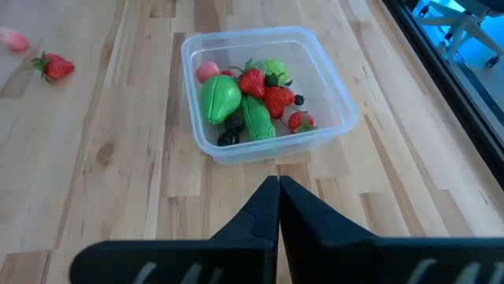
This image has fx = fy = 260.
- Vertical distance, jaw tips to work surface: 17.3 cm
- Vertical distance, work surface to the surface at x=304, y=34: 6.4 cm
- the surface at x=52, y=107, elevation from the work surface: 0.0 cm
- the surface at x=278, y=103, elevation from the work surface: 2.3 cm
